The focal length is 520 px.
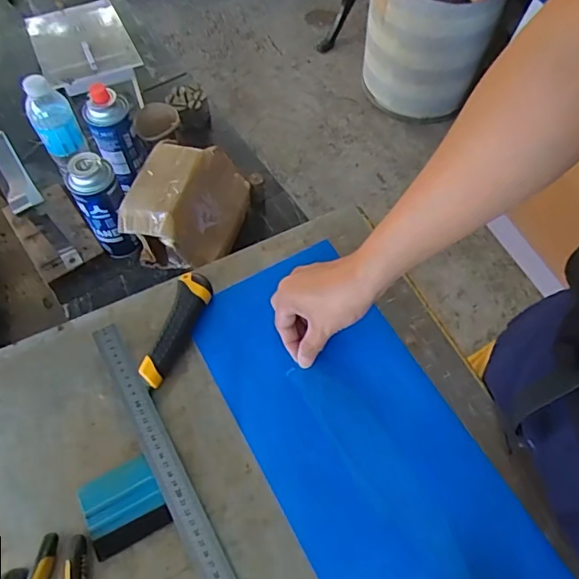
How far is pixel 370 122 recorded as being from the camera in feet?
5.792

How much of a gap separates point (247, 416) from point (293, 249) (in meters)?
0.211

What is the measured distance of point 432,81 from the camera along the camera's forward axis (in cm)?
150.6

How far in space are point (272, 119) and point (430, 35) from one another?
0.562 meters

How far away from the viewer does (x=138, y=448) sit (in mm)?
533

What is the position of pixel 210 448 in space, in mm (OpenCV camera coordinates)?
(-80, 159, 528)

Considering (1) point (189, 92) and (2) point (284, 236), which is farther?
(1) point (189, 92)

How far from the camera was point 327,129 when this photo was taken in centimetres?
173.6

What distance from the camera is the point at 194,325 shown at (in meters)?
0.589

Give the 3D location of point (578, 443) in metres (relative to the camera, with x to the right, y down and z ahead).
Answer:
(0.223, 0.119, 0.404)

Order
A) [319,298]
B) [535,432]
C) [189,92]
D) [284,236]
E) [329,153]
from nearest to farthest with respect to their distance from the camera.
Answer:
[535,432] → [319,298] → [284,236] → [189,92] → [329,153]

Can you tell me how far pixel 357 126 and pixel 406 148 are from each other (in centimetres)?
19.0

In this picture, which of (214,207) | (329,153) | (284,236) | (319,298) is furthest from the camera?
(329,153)

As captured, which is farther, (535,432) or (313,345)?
(313,345)

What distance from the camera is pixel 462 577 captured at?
470mm

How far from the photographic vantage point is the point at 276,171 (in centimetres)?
166.5

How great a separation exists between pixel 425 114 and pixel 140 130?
1.091m

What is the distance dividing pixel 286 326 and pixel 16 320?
1.117 m

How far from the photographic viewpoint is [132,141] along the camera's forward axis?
823 millimetres

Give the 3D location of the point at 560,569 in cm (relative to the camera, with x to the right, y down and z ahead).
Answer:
(23.7, 24.5, 45.7)

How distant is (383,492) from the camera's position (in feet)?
1.688

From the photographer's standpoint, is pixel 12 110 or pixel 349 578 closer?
pixel 349 578

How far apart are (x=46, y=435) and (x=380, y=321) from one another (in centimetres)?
36.8
